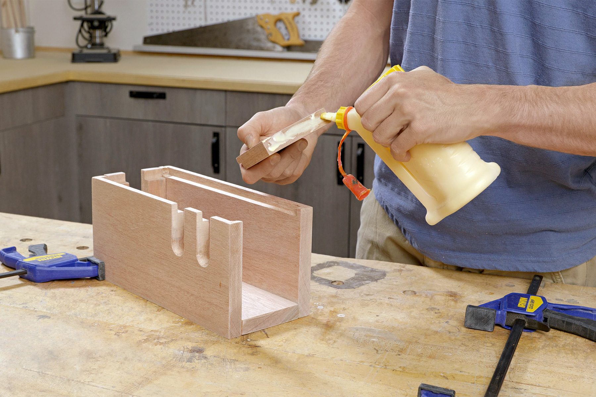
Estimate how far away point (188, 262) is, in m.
0.846
